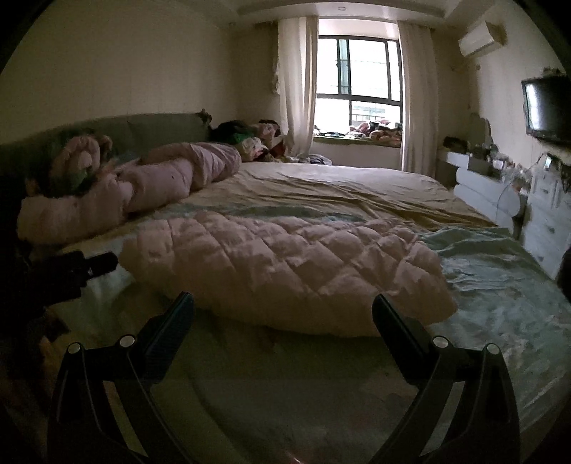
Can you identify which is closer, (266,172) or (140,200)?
(140,200)

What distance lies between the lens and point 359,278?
0.319m

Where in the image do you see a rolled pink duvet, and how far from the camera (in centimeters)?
[150, 186], 82.1 centimeters

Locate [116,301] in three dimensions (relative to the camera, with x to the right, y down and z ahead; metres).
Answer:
(-0.350, 0.140, 0.341)

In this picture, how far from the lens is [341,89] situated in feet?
9.261

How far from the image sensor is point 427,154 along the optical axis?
2.236 metres

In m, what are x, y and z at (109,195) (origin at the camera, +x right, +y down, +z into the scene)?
(-0.700, -0.154, 0.654)

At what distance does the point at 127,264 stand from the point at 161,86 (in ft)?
6.843

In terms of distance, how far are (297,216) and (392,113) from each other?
3.155 metres

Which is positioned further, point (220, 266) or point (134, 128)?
point (134, 128)

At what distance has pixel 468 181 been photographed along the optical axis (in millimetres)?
1531

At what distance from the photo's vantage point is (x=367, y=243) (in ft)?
1.306

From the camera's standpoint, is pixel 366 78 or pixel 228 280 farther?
pixel 366 78

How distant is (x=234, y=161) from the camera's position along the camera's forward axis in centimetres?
138.2

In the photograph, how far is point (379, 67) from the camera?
97.05 inches

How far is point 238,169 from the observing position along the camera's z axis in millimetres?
1503

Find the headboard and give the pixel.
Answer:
(164,132)

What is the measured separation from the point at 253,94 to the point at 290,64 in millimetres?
705

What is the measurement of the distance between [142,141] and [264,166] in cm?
104.4
